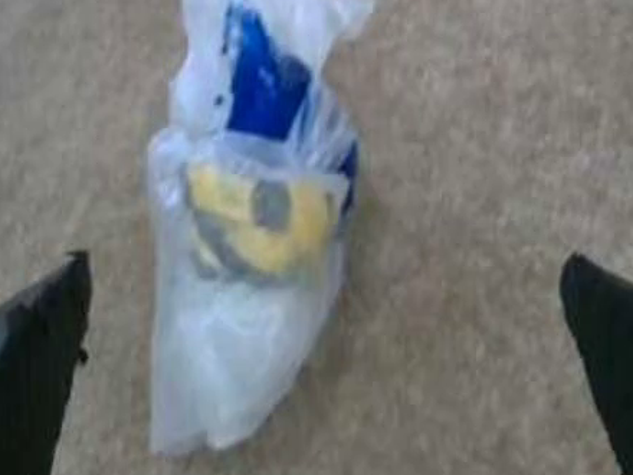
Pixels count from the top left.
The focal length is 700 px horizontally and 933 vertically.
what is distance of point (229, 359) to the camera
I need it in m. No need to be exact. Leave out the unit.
0.22

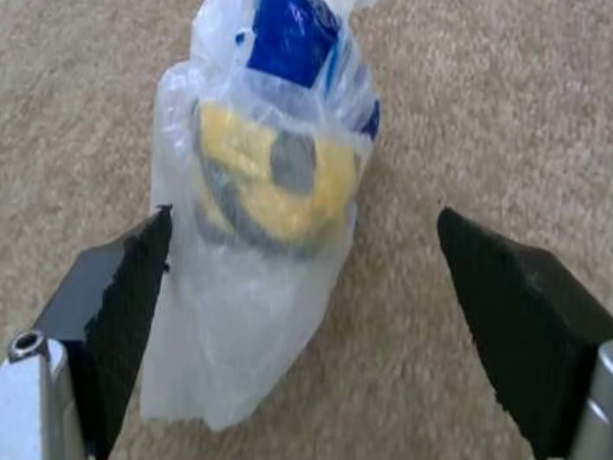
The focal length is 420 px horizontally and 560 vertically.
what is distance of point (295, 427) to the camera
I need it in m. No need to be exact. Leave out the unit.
0.14

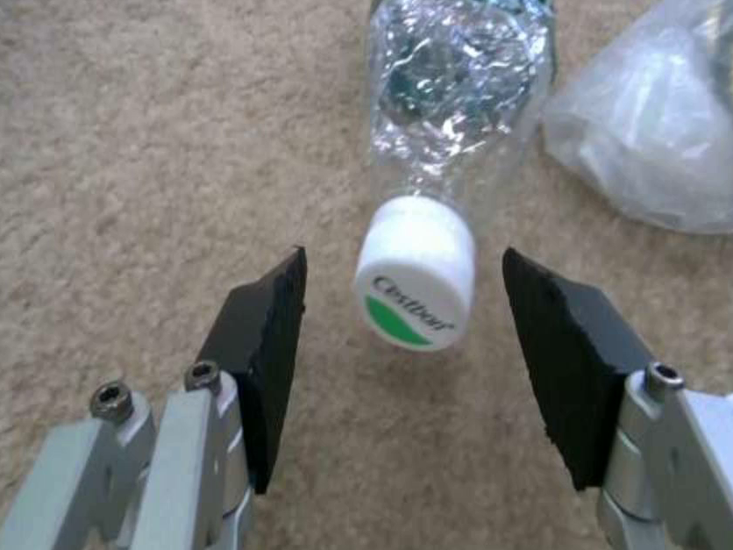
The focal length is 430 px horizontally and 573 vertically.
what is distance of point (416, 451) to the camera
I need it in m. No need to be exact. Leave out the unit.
0.13

